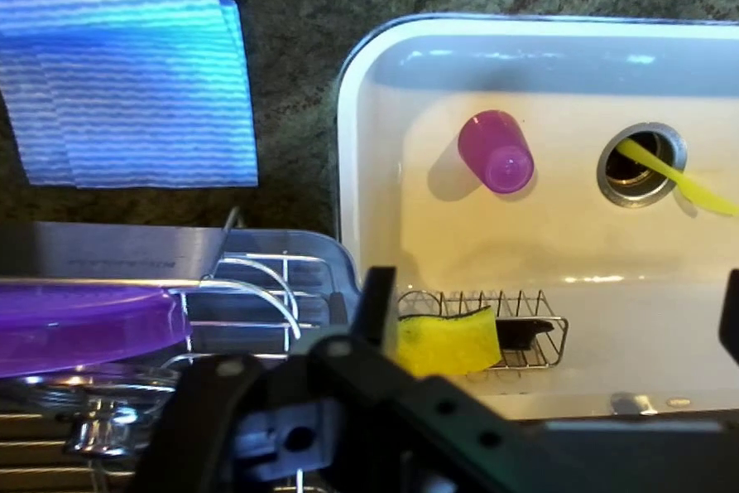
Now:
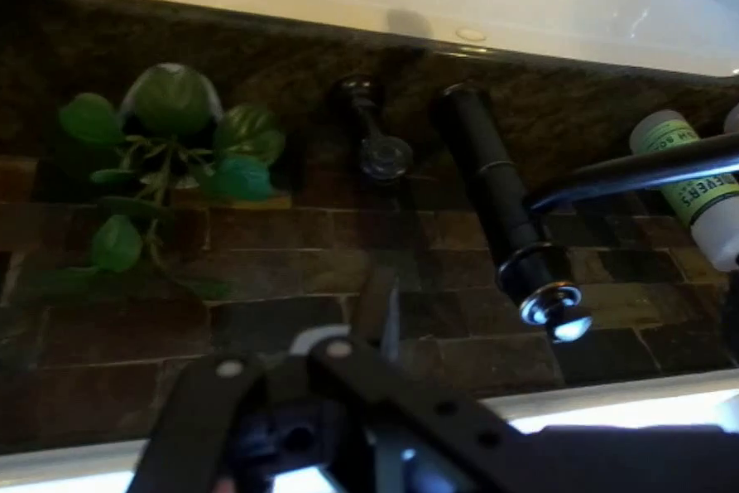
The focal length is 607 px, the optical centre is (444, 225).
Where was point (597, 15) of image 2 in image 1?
out of view
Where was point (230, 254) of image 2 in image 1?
out of view
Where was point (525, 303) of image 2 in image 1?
out of view
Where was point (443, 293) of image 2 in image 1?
out of view
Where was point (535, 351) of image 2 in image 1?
out of view
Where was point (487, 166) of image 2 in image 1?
out of view
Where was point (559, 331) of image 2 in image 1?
out of view
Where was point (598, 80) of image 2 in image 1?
out of view
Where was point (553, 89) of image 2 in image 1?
out of view
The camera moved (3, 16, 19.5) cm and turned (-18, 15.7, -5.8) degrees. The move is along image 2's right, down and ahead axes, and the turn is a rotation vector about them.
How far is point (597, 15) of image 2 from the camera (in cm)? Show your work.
Match in image 1: out of view, so can't triangulate
Depth by eye ≈ 64.2 cm
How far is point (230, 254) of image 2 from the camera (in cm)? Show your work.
Match in image 1: out of view, so can't triangulate
Depth by eye ≈ 48.3 cm
